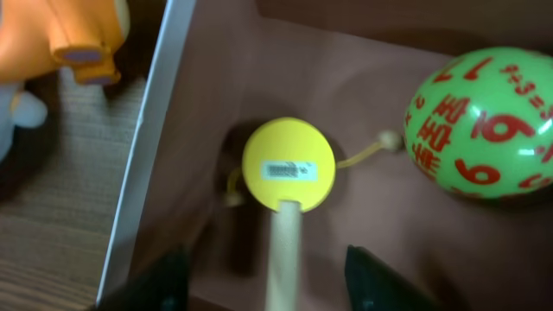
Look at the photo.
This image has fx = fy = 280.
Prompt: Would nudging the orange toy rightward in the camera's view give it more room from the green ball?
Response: no

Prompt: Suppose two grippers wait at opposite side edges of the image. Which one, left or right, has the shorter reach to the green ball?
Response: right

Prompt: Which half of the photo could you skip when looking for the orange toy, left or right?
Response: right

